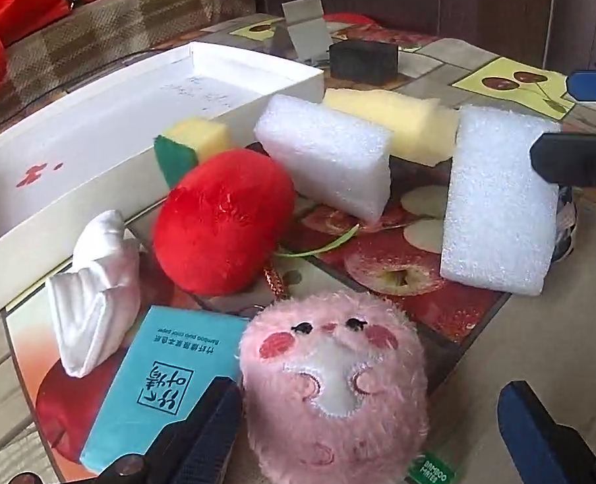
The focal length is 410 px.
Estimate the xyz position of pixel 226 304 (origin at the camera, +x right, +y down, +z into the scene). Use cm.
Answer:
(-3.3, 2.8, 18.4)

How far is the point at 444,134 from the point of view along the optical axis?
0.549ft

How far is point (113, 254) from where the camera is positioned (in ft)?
0.574

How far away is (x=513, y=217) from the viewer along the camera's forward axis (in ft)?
0.498

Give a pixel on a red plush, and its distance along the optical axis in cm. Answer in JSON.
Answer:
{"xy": [222, 219], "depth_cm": 14.5}

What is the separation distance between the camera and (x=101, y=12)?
24.07 inches

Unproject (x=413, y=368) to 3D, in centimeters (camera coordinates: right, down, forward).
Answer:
(3.3, 3.7, 11.2)

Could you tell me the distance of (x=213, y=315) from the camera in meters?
0.146

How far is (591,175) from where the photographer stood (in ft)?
0.335

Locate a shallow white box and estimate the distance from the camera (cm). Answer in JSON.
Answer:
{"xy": [64, 163], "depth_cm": 32.9}

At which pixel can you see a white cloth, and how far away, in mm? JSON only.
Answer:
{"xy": [97, 289], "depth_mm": 159}

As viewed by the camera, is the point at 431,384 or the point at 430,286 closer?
the point at 431,384

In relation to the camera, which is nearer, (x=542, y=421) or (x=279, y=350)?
(x=542, y=421)

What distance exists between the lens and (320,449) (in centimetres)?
9.7

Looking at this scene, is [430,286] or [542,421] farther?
[430,286]

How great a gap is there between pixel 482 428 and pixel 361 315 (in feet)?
0.207

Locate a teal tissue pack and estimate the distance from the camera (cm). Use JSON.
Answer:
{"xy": [156, 381], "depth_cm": 12.9}

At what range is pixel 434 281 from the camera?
0.179 metres

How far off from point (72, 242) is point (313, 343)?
191 millimetres

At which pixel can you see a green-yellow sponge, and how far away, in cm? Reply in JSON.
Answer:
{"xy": [189, 140], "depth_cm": 19.6}

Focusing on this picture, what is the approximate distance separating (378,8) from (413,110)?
792 mm

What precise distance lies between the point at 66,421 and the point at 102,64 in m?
0.720

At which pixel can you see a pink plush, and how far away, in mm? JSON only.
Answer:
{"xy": [337, 394], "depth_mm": 103}
